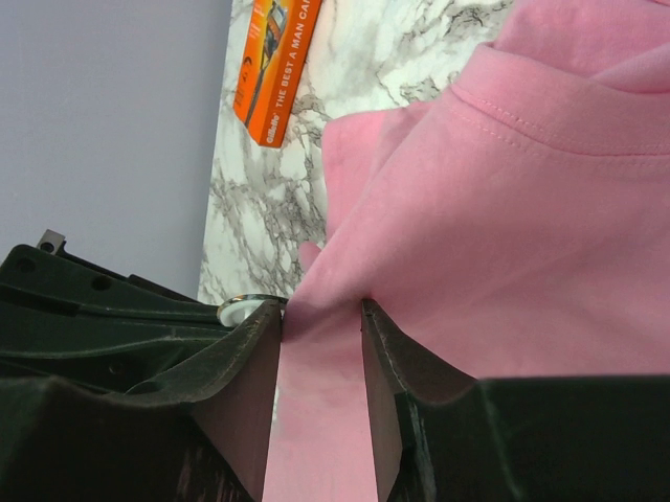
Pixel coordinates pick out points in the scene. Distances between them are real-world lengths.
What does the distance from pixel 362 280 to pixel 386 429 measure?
0.075 m

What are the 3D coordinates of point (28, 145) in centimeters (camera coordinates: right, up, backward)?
(-40.9, 14.2, -53.7)

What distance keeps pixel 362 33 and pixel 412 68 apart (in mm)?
70

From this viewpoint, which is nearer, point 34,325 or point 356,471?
point 34,325

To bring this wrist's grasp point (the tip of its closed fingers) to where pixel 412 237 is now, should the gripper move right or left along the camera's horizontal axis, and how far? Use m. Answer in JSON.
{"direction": "right", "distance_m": 0.034}

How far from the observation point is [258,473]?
106mm

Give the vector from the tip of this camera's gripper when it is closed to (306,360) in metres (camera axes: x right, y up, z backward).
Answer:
(-0.009, -0.030, -0.041)

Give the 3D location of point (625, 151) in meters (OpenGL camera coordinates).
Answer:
(0.105, 0.037, -0.148)

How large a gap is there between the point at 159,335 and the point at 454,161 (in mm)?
138

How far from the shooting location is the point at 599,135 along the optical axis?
5.85 inches

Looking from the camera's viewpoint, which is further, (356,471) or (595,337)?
(356,471)

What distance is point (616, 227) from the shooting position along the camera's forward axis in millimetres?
154

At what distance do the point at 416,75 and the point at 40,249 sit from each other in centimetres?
23.2

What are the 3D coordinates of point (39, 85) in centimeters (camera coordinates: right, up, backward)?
(-38.0, 21.4, -51.7)

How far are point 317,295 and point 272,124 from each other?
0.950 ft

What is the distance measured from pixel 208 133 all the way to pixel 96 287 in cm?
50.4

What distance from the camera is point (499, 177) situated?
0.151 metres

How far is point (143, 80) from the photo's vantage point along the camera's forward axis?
1.869 ft

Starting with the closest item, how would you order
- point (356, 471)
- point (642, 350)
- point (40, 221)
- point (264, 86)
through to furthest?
1. point (642, 350)
2. point (356, 471)
3. point (264, 86)
4. point (40, 221)

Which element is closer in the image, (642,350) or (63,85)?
(642,350)

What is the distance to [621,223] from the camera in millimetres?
153

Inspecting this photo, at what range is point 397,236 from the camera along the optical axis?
0.497ft

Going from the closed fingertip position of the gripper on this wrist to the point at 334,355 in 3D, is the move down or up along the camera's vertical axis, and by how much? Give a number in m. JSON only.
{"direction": "down", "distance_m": 0.028}

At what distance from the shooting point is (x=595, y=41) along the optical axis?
0.161 metres

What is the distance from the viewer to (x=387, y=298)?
6.37 inches

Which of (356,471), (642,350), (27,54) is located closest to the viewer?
(642,350)

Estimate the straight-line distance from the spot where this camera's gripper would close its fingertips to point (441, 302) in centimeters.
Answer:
5.8
